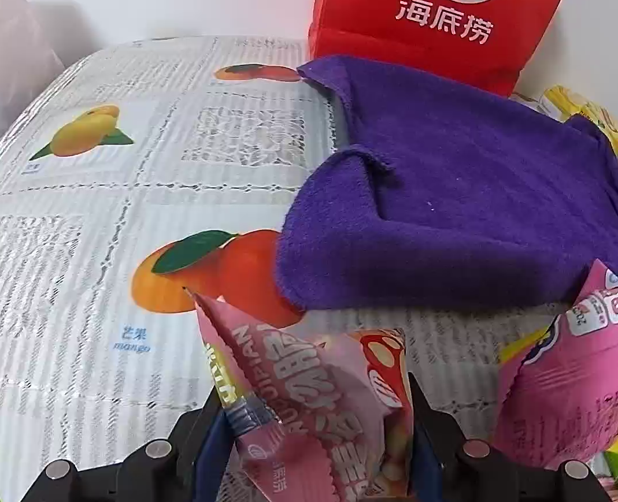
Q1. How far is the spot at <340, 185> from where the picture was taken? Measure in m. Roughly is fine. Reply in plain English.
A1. From the lens, the spot at <340, 185> is about 0.15 metres away.

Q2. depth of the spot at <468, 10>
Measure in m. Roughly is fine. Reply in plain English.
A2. The picture puts the spot at <468, 10> at a depth of 0.25 metres.

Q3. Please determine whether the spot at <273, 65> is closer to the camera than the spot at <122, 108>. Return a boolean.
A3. false

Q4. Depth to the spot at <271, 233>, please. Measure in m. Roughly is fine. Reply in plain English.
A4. The spot at <271, 233> has a depth from the camera of 0.18 metres.

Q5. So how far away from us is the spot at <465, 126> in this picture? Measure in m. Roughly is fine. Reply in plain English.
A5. By my estimate, the spot at <465, 126> is 0.28 metres from the camera.

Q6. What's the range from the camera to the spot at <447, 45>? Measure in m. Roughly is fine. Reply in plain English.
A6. The spot at <447, 45> has a depth from the camera of 0.29 metres.

